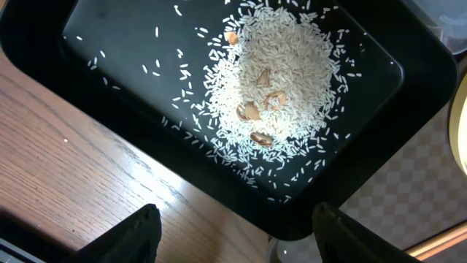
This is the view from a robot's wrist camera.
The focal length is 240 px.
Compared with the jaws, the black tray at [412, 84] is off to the right.
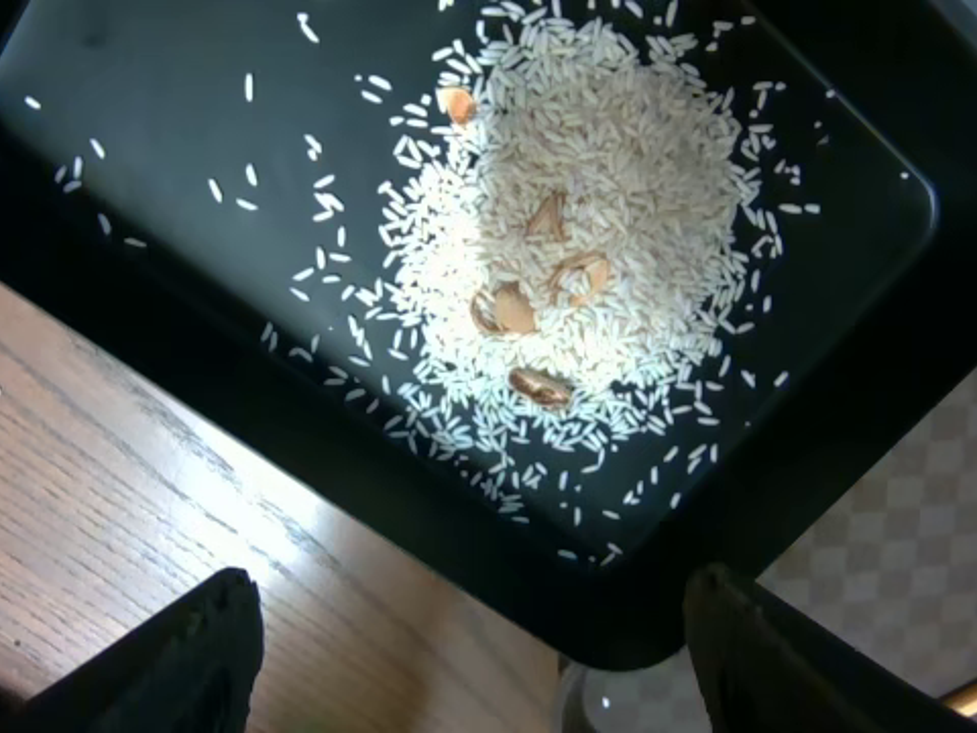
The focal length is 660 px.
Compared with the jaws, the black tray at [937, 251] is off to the right.
